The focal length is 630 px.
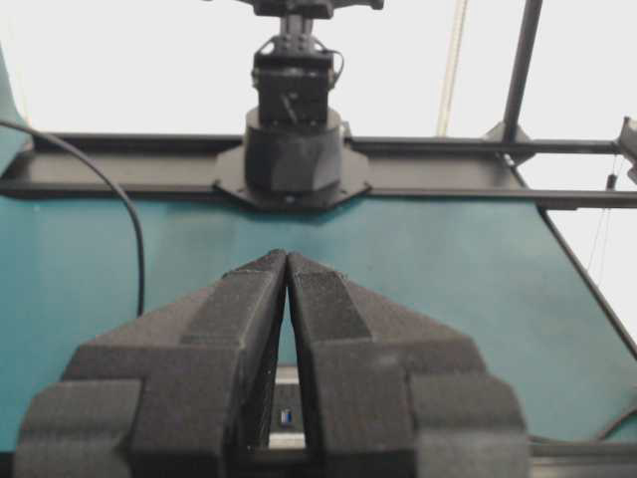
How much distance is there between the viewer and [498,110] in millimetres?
1030

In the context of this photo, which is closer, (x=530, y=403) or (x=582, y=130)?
(x=530, y=403)

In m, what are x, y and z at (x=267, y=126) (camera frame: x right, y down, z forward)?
(-0.044, -0.118, 0.693)

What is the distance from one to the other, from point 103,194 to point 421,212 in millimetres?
375

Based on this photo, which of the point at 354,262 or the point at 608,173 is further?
the point at 608,173

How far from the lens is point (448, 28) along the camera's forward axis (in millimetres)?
1039

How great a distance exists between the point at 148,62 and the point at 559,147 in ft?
2.15

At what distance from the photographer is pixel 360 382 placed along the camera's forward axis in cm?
6.2

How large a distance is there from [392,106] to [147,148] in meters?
0.43

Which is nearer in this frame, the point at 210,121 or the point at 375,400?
the point at 375,400

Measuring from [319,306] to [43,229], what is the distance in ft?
2.17

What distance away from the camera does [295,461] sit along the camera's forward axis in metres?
0.07

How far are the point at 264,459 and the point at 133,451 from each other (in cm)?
1.6

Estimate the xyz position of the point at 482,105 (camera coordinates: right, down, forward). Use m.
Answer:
(0.299, -0.222, 1.079)

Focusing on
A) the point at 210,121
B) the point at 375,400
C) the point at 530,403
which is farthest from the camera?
the point at 210,121

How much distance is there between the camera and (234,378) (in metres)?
0.06

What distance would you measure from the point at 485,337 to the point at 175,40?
724 millimetres

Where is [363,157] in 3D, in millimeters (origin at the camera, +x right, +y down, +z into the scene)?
(74, -101, 832)

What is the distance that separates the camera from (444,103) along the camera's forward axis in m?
1.08

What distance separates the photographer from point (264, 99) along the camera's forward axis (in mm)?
675

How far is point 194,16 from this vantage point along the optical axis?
1004mm

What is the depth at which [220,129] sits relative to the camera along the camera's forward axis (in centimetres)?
103.0

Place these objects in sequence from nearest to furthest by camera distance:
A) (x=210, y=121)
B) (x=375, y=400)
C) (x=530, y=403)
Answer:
(x=375, y=400) < (x=530, y=403) < (x=210, y=121)
